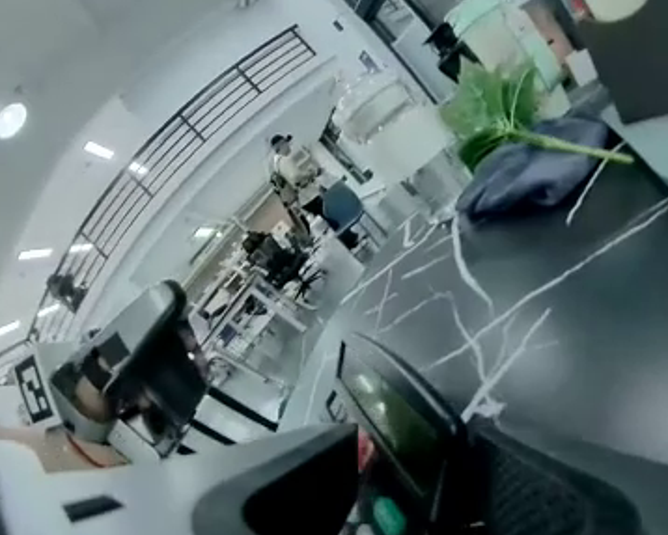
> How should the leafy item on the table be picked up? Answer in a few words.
Gently, by its stem
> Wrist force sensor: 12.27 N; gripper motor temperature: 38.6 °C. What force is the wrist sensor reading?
The wrist force sensor is reading 12.27 N.
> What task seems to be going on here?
A gripper seems to be working around items on a table, perhaps to pick one up.
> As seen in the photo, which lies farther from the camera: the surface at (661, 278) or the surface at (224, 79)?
The surface at (224, 79)
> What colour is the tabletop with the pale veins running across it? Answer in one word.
Black
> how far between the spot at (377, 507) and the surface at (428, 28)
Roughly 4.67 meters
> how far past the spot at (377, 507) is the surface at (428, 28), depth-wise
Roughly 3.02 meters
